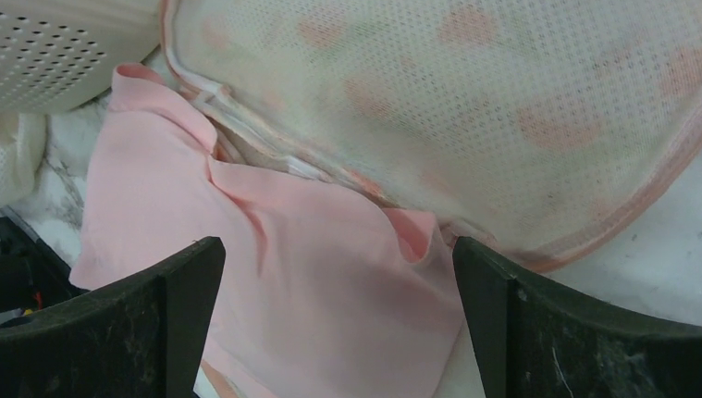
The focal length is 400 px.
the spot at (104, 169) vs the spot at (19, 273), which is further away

The spot at (19, 273).

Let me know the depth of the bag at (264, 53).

0.232 m.

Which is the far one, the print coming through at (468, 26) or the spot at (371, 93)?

The spot at (371, 93).

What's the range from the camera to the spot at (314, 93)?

0.215 m.

